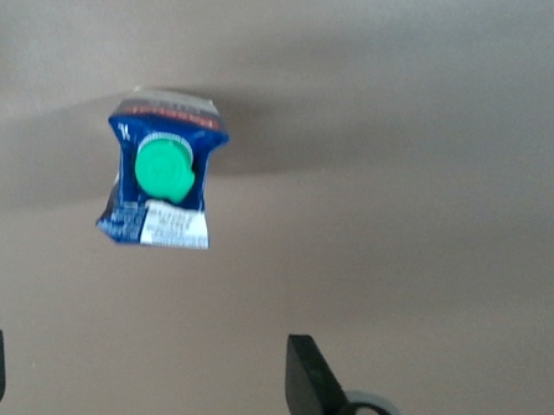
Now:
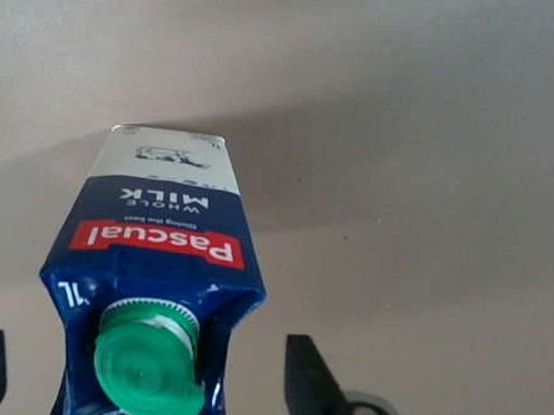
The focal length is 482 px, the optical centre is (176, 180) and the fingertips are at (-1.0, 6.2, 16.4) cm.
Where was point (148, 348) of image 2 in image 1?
[165, 154]
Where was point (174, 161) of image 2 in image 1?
[178, 99]
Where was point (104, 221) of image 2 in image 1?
[141, 106]
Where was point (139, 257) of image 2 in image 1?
[161, 119]
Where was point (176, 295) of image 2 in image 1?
[181, 135]
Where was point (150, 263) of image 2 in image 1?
[167, 121]
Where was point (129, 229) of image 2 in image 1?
[155, 109]
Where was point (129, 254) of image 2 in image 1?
[156, 117]
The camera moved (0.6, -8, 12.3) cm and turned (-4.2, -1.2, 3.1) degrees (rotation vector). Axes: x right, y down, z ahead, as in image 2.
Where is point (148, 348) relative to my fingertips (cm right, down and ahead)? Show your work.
Match in image 1: (165, 154)
Lens distortion: small
With the camera's turn undone = (165, 154) rotated by (4.2, 1.2, -3.1) degrees = (173, 119)
Disparity in y = 119 - 348 = -229 px
Pixels from centre = 119 - 180 = -61 px
Depth = (focal length × move down - pixels from centre × move ahead) / disparity = (482 × (-8) - (-61) × 12.3) / (-229) = (-3856 - (-750.3)) / (-229) = -3105.7 / (-229) = 13.6 cm
Right of the camera = (x - centre x) × depth / focal length = (148 - 176) × 13.6 / 482 = -0.8 cm
Down from the camera = (y - centre y) × depth / focal length = (348 - 180) × 13.6 / 482 = 4.7 cm
From the fingertips = (right, down, depth) - fingertips = (-0.8, 4.7, 13.6) - (-1.0, 6.2, 16.4) = (0.2, -1.5, -2.8) cm
Between the fingers? maybe
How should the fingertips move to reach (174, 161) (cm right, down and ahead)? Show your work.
Match in image 1: (178, 99)
Lens distortion: small
With the camera's turn undone = (178, 99) rotated by (4.2, 1.2, -3.1) degrees = (183, 62)
Disparity in y = 62 - 161 = -99 px
Pixels from centre = 62 - 180 = -118 px
Depth = (focal length × move down - pixels from centre × move ahead) / disparity = (482 × (-8) - (-118) × 12.3) / (-99) = (-3856 - (-1451.4)) / (-99) = -2404.6 / (-99) = 24.3 cm
Right of the camera = (x - centre x) × depth / focal length = (174 - 176) × 24.3 / 482 = -0.1 cm
Down from the camera = (y - centre y) × depth / focal length = (161 - 180) × 24.3 / 482 = -1.0 cm
From the fingertips = (right, down, depth) - fingertips = (-0.1, -1.0, 24.3) - (-1.0, 6.2, 16.4) = (0.9, -7.2, 7.9) cm
Between the fingers? no
